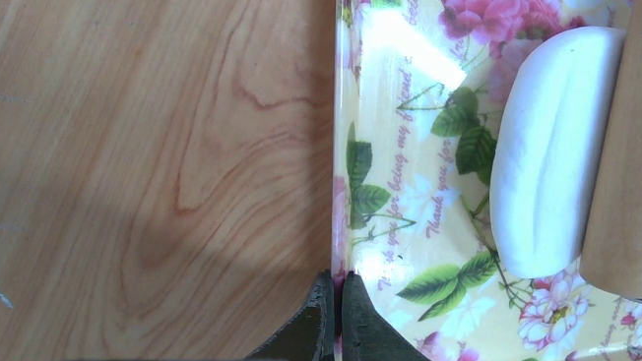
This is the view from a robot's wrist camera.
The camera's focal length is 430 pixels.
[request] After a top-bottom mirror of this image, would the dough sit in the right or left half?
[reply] right
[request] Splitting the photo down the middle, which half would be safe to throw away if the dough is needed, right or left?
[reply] left
